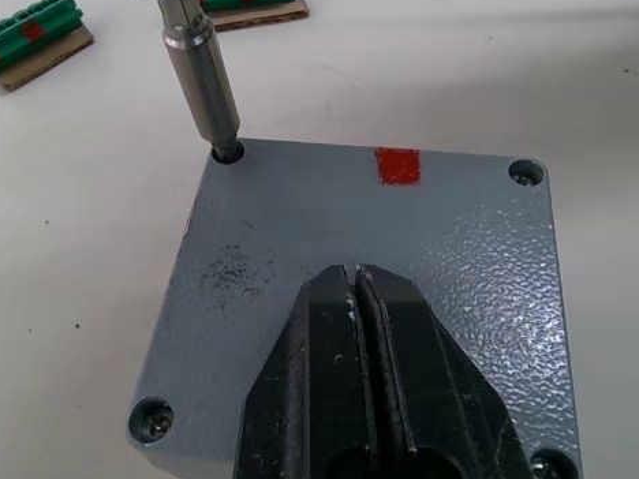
I need to know if the lid at (275, 255) is closer than 8 inches to the camera. yep
Find how much deeper pixel (157, 433) is than pixel (392, 392) in this image. 1.0 inches
What is the depth value of pixel (165, 356)? 3.8 inches
Please determine whether pixel (25, 350) is closer to the camera than pixel (284, 21). yep
please estimate depth for pixel (557, 272) 4.1 inches
What is the true 3D distance from the lid at (275, 255) to pixel (557, 272)? 2.2 inches
What's the z-distance of pixel (544, 415) from the camera? 3.5 inches
Using depth, how far is pixel (25, 350) from pixel (157, 433)? 3.5 inches
